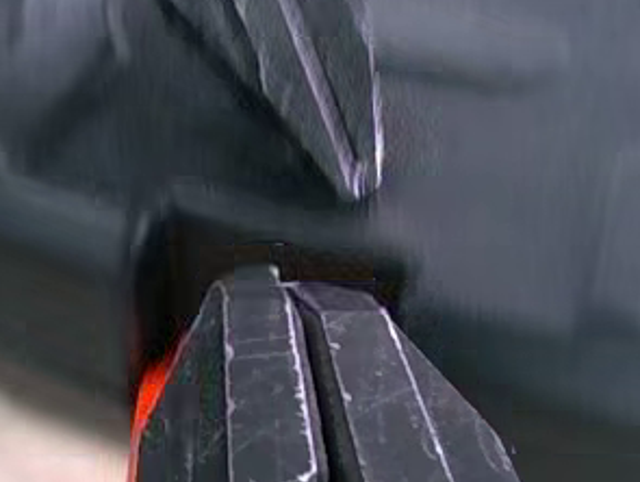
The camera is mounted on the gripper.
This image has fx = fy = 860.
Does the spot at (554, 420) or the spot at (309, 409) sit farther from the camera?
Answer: spot at (554, 420)
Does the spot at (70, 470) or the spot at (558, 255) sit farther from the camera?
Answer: spot at (70, 470)
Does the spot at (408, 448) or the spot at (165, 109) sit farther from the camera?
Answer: spot at (165, 109)
